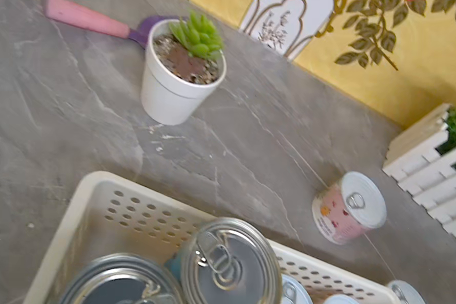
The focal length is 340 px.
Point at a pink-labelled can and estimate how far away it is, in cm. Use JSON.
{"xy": [349, 205], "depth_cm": 43.4}
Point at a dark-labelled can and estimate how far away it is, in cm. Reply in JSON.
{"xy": [226, 265], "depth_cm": 26.1}
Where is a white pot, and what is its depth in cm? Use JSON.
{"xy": [172, 96], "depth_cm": 38.4}
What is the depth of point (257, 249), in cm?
27.8
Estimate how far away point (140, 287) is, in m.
0.22
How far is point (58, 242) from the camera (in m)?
0.24
